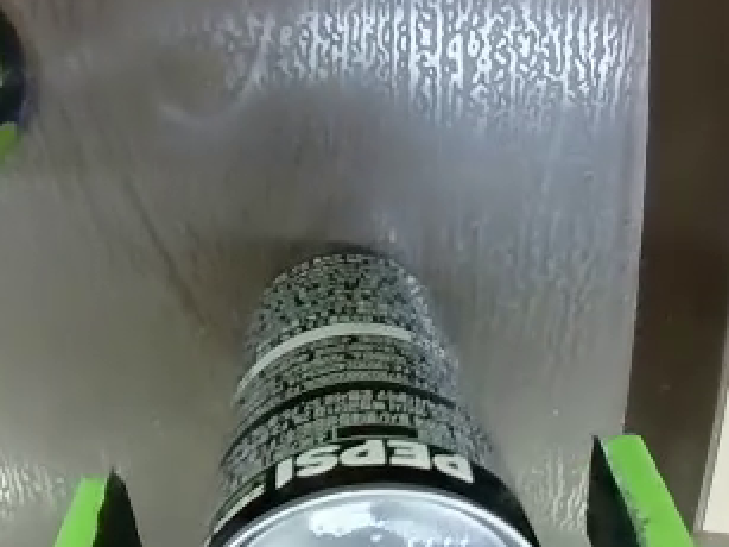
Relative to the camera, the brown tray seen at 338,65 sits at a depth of 0.206 m.
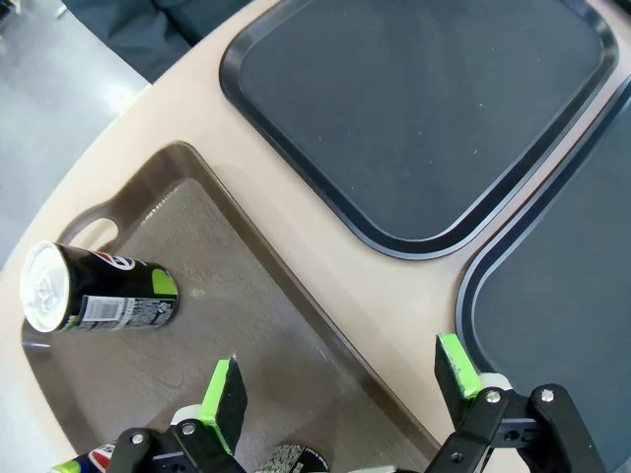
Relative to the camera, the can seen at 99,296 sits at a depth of 0.177 m.
